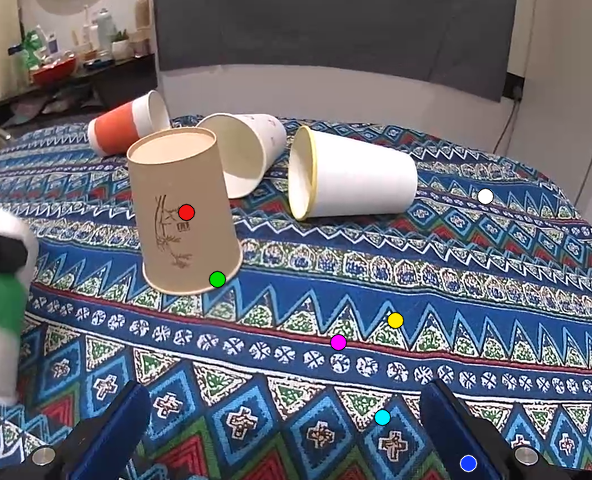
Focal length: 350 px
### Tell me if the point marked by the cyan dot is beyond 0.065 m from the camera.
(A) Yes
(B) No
A

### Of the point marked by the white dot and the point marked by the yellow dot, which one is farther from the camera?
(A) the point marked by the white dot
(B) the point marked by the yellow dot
A

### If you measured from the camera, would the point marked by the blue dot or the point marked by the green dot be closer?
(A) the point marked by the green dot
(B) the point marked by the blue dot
B

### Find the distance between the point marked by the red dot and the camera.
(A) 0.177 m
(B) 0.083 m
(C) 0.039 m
A

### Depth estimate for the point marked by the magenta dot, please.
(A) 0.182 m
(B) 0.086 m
A

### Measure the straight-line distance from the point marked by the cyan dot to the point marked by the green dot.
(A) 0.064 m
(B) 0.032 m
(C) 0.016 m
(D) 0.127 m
D

